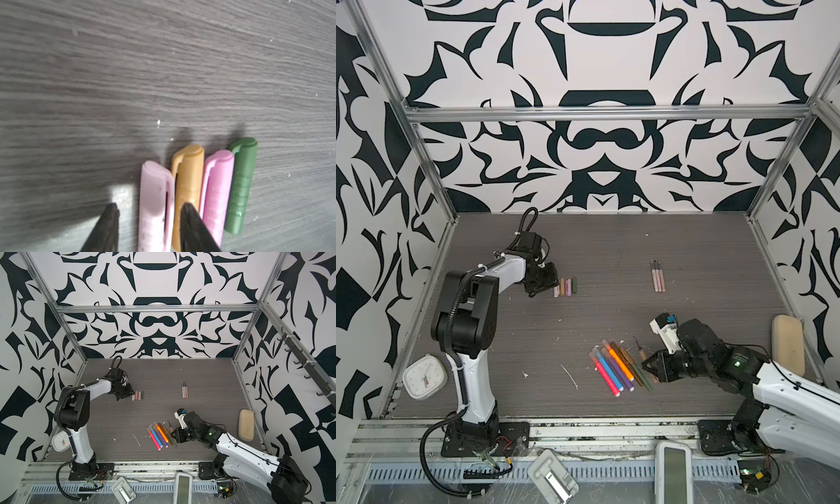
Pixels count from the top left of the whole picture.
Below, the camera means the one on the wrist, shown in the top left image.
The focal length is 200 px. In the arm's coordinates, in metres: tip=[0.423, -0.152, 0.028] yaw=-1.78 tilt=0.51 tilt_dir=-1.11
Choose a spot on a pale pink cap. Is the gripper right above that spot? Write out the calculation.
Pale pink cap: at (152, 219)
Spot straight below the gripper: (141, 210)
Offset right in the image: about 0.005 m
Offset up in the image: about -0.004 m
Image right, in the arm's axes = (cos(yaw), sin(yaw)) = (cos(-1.78), sin(-1.78)) = (-0.208, -0.978)
Image up, in the arm's axes = (-sin(yaw), cos(yaw)) = (0.978, -0.208)
Move = offset right * image right + offset up * image up = 0.005 * (-0.208, -0.978) + (-0.004) * (0.978, -0.208) = (-0.005, -0.004) m
Goal = tip + move = (0.423, -0.152) + (-0.005, -0.004) = (0.418, -0.156) m
Length of the move = sqrt((-0.005)^2 + (-0.004)^2) = 0.006 m
Lined up (within 0.02 m)? 0.006 < 0.02, so yes
